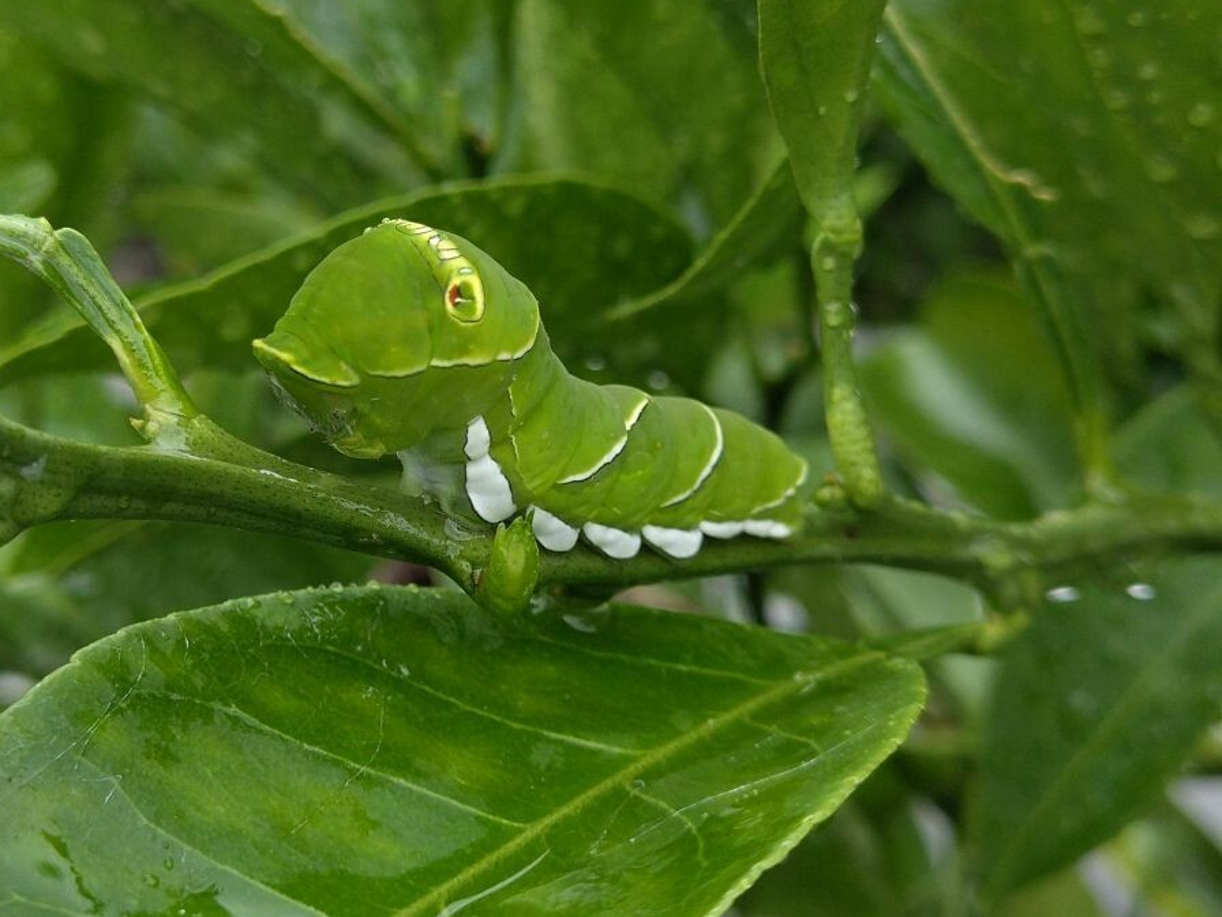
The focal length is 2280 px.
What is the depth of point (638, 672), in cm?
16.1
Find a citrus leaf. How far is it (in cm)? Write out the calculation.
Position in the image: (482, 212)
Endpoints: (10, 352), (682, 229)
Span in pixels = sqrt((682 - 10)^2 + (352 - 229)^2) = 683 px
Physical span: about 5.5 cm
Distance = focal length * physical span / span in pixels = 2280 * 5.5 / 683 = 18.4 cm
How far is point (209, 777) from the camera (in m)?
0.145
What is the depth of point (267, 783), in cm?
14.6
